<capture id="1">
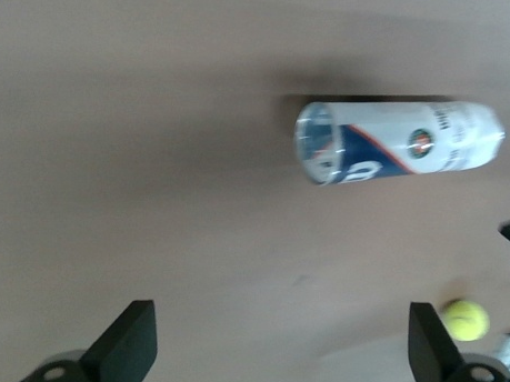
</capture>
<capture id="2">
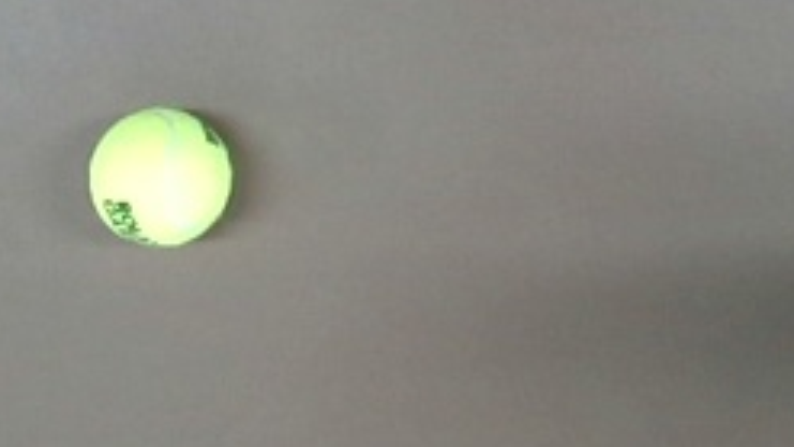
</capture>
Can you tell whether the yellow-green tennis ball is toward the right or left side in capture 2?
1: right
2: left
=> 2
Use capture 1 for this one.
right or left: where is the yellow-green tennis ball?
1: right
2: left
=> 1
